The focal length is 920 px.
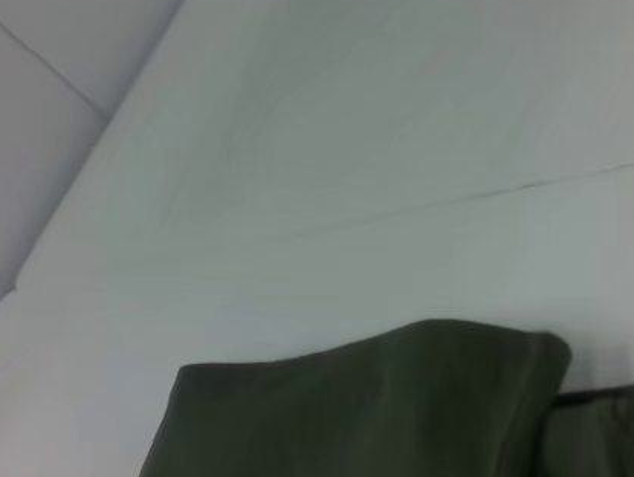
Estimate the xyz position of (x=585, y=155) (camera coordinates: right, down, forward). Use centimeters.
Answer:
(12.8, -4.0, 44.5)

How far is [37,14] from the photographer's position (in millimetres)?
965

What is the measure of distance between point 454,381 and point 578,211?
0.318 ft

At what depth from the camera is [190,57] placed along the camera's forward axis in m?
0.95

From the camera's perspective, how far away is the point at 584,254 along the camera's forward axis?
1.328ft

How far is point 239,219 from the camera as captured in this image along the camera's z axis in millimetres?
649

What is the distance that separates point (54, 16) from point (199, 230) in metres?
0.42

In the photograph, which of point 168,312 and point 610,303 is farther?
point 168,312

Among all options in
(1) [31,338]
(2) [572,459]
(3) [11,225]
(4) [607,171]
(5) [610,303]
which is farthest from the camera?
(3) [11,225]

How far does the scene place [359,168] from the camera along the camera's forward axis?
580mm

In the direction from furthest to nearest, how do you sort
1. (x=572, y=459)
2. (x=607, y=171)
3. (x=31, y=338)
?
(x=31, y=338) → (x=607, y=171) → (x=572, y=459)

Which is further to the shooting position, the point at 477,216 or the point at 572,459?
the point at 477,216

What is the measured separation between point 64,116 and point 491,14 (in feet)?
1.78

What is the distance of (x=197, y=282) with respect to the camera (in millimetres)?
633

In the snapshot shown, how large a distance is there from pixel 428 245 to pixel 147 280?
27.9cm

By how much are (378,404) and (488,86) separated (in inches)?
8.25

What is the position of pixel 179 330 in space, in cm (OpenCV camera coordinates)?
(-9.1, 6.1, 60.9)

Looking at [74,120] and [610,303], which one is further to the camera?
[74,120]

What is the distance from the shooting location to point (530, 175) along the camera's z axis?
18.23 inches

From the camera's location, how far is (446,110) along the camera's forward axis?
0.55 m

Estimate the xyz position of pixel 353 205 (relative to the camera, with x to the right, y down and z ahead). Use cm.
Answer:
(2.2, -2.0, 55.7)

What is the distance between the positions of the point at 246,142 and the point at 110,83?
0.36 m

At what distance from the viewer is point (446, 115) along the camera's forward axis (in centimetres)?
55.1
